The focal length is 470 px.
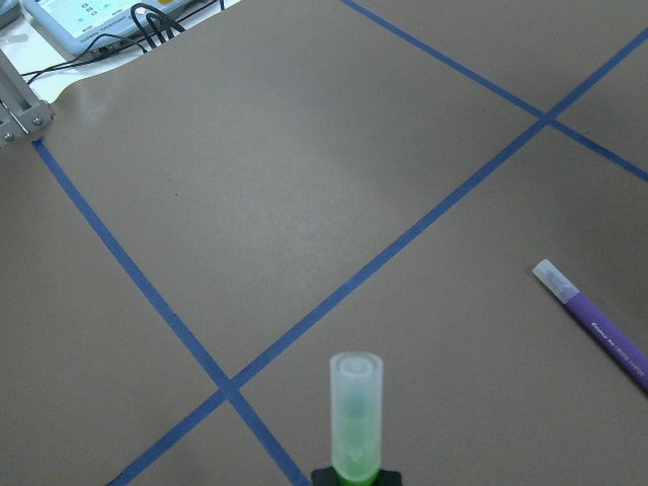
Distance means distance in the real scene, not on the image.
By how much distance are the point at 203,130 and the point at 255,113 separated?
5.8 cm

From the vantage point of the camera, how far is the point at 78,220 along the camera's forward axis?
0.445m

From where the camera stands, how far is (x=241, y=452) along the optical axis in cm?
33.0

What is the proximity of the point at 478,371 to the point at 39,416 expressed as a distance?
33.0cm

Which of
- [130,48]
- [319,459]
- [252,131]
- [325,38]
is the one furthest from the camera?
[130,48]

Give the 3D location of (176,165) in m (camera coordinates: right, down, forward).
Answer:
(-0.148, -0.080, 0.472)

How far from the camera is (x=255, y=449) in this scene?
12.98 inches

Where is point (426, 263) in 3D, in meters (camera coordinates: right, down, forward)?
(0.086, 0.016, 0.395)

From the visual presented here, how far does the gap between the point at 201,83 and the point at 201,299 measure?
27.0 cm

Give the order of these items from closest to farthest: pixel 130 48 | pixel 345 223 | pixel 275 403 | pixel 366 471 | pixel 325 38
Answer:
pixel 366 471 → pixel 275 403 → pixel 345 223 → pixel 325 38 → pixel 130 48

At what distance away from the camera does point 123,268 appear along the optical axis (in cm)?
41.4

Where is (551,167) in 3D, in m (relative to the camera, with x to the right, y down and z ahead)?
(0.212, -0.072, 0.438)

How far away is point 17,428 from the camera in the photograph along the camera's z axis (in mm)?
349

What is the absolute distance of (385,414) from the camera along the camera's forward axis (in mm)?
335

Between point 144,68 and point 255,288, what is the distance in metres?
0.330

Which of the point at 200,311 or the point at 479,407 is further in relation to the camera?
the point at 200,311

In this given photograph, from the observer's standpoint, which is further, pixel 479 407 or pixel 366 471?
pixel 479 407

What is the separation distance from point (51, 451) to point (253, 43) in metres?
0.466

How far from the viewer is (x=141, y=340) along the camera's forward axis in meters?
0.378

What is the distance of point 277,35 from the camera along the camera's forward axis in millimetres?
567

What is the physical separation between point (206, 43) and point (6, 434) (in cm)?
45.6

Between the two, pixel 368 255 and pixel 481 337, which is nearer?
pixel 481 337

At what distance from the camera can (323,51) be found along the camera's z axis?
0.547 metres
